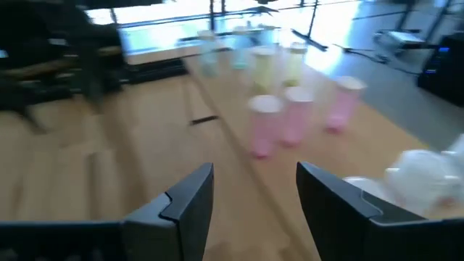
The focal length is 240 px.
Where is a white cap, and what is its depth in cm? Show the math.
Position in the image: (263, 104)
Opposite edges: (249, 104), (281, 104)
Apparent size = 281 - 249 = 32 px
Physical size ~ 2.9 cm
Distance = focal length * physical size / apparent size = 240 * 2.9 / 32 = 21.8 cm
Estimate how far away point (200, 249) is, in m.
0.08
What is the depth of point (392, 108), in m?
2.05
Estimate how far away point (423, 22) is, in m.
3.15
